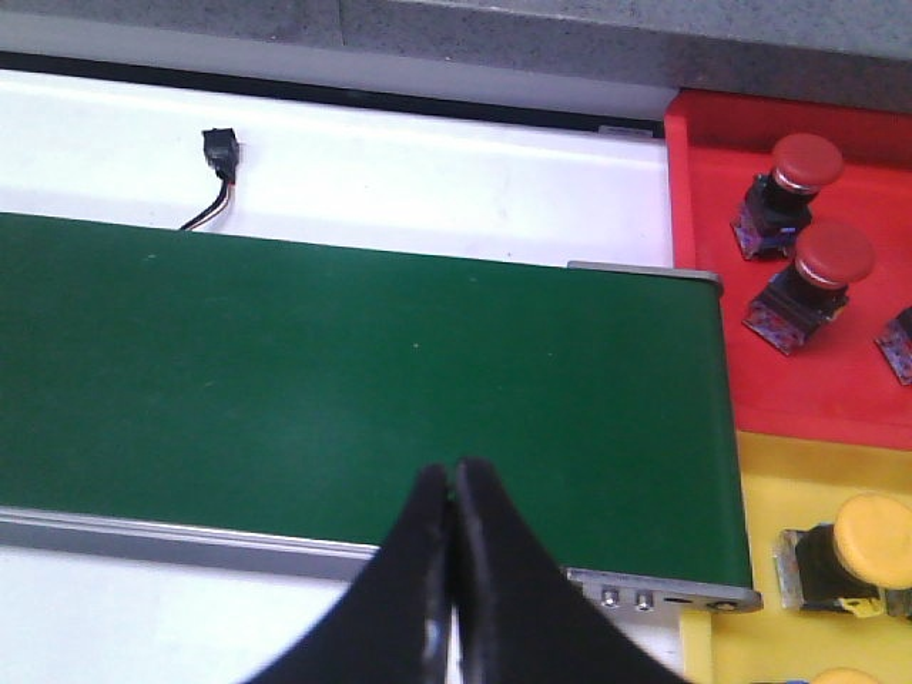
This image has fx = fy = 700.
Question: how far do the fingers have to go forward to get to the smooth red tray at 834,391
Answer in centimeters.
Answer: 26.4 centimeters

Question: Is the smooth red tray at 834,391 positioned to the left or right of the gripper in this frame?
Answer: right

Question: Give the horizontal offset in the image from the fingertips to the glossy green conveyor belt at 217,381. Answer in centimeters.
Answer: 11.0 centimeters to the left

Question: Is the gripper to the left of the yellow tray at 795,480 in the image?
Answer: yes

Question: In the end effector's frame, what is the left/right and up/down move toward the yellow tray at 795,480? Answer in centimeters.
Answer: 17.5 centimeters to the right; 13.4 centimeters down

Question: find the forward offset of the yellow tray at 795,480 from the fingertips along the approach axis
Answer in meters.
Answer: 0.221 meters

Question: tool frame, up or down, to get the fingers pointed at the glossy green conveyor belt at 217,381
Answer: down

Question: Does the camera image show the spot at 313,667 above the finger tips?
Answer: no

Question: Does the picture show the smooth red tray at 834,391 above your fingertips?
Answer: yes

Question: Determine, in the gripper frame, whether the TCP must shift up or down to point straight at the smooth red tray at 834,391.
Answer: down

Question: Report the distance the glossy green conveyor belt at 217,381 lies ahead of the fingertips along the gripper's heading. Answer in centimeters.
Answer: 19.1 centimeters

